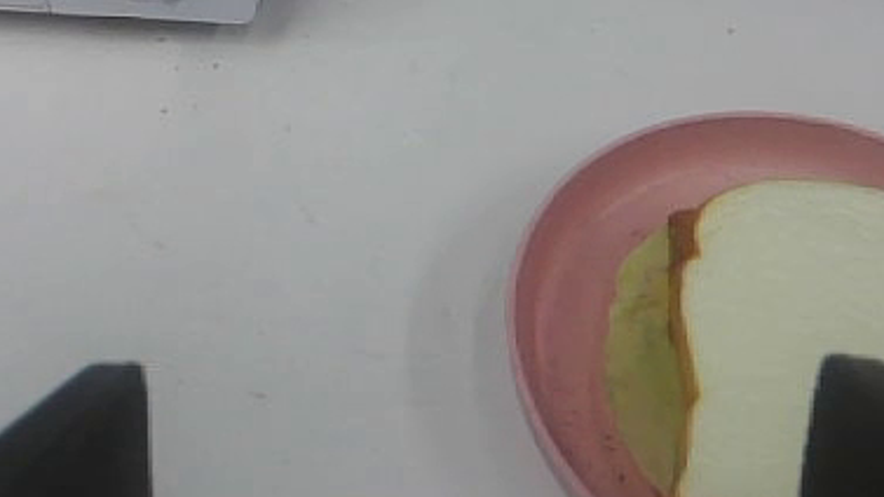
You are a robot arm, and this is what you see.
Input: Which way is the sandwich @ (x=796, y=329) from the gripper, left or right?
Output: Pretty sure it's right.
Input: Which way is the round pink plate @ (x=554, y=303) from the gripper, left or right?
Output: Pretty sure it's right.
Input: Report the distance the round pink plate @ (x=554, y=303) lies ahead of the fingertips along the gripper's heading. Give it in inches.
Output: About 11.2 in.
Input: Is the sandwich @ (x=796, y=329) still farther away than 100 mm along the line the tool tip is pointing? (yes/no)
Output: Yes.
